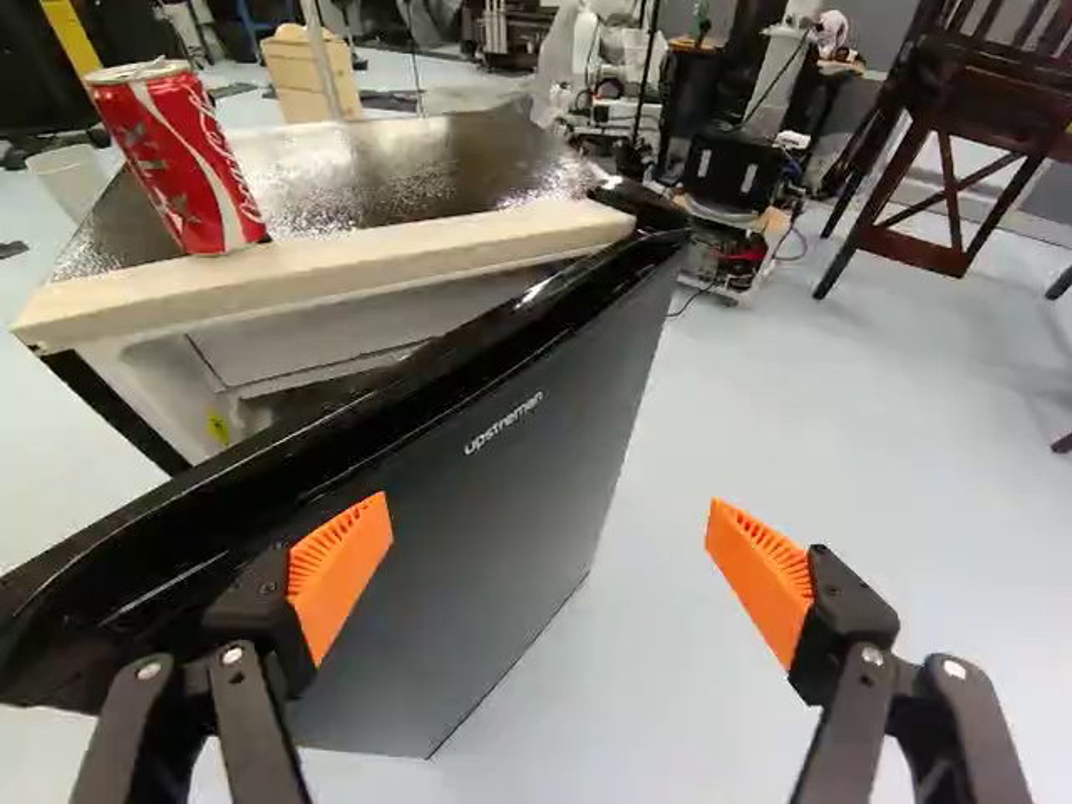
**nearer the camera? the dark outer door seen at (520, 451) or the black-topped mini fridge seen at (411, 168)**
dark outer door

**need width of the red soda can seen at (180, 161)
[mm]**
57

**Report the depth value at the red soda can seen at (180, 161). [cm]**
23.4

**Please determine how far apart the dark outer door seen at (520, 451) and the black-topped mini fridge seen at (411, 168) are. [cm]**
31.9

